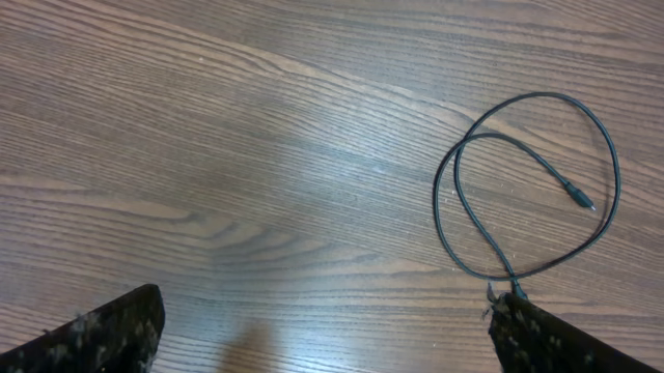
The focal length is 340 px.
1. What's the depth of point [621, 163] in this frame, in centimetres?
36.1
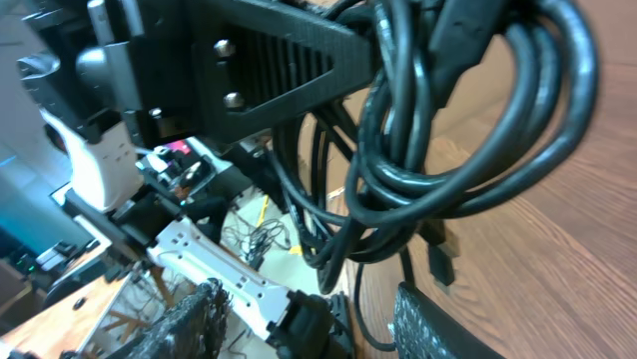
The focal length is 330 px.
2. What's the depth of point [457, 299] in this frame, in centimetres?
49.2
